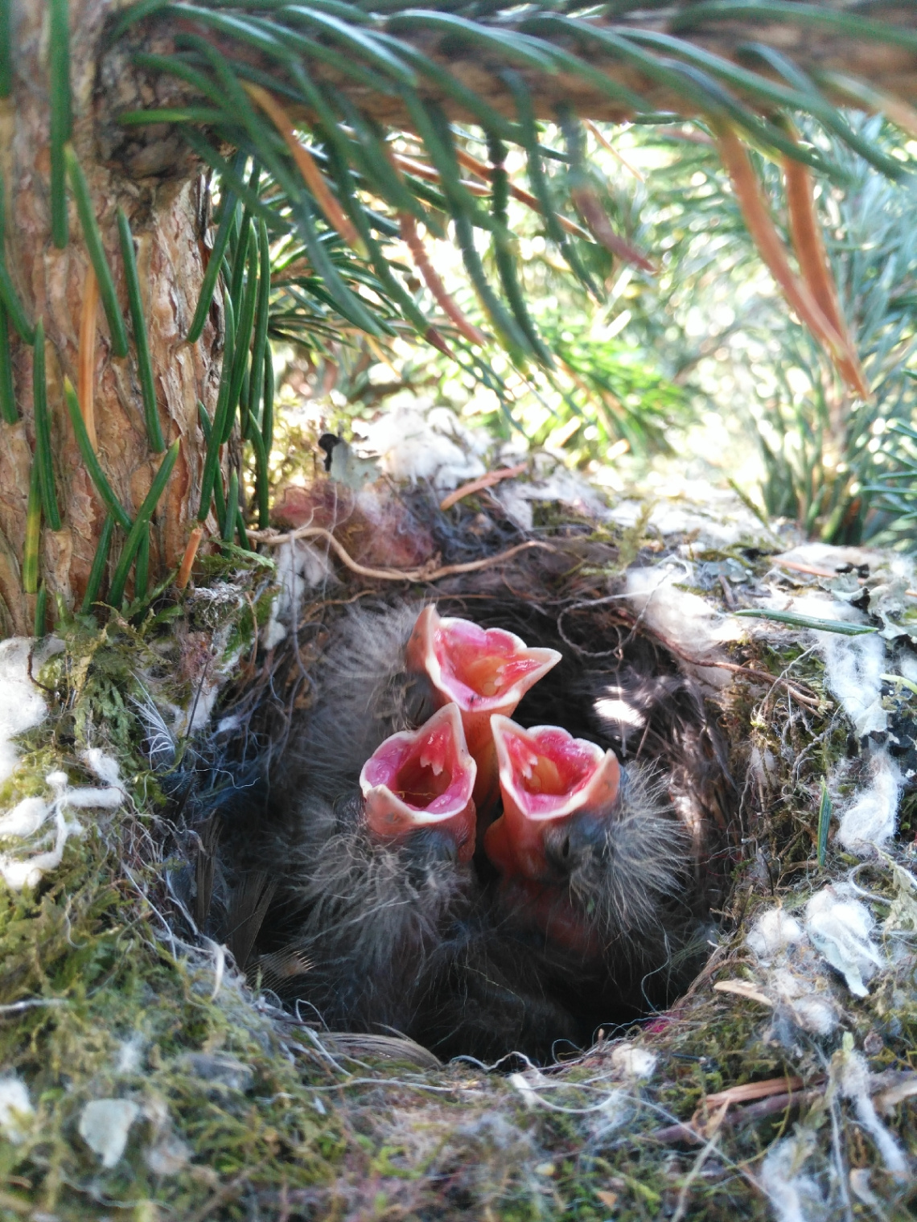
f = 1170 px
In this image, the depth of the white fluffy fiber at (425, 444) is roughly 14.9 centimetres.
In this image, the depth of the nest cup is roughly 12.8 centimetres.
In this image, the depth of the baby bird at (378, 878) is roughly 12.3 centimetres.
In this image, the depth of the dry twig at (481, 484) is roughly 14.9 centimetres.
In this image, the depth of the dead twig on nest at (392, 573) is roughly 14.2 centimetres.
The width across the white fluffy fiber at (425, 444) works out to 1.0 centimetres.
